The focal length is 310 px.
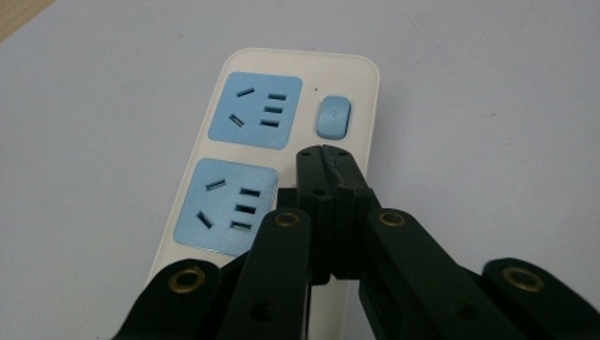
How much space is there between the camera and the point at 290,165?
11.8cm

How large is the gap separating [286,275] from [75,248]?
5.59 inches

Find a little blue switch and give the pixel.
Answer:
(333, 116)

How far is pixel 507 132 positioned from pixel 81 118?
0.23 metres

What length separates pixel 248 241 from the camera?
10.9 cm

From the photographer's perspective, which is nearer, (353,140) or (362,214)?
(362,214)

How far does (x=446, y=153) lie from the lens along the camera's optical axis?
14.3 cm

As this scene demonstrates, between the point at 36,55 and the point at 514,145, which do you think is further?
the point at 36,55

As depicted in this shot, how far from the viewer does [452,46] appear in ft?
0.54

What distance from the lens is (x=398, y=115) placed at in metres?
0.15

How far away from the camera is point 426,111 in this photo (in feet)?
0.50

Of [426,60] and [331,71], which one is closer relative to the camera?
[331,71]

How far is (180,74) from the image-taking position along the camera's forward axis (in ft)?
0.59

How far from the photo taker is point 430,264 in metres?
0.06

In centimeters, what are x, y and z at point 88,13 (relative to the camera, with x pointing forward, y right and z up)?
(21.0, -14.6, 10.8)

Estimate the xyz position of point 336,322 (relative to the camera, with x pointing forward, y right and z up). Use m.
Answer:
(0.097, 0.011, -0.048)

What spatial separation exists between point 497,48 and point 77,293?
0.24 m

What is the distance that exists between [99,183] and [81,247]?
1.29 inches
